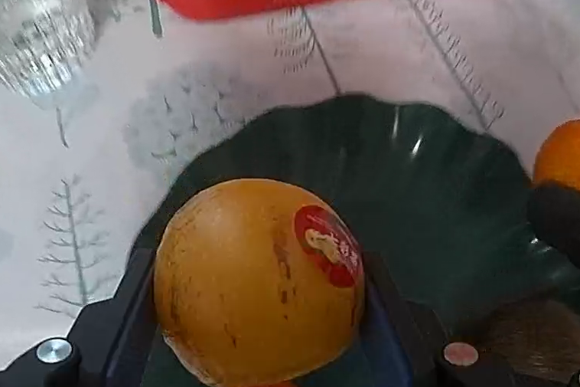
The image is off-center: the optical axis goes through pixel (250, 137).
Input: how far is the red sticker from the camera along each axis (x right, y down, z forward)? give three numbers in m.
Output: (0.017, 0.023, 0.102)
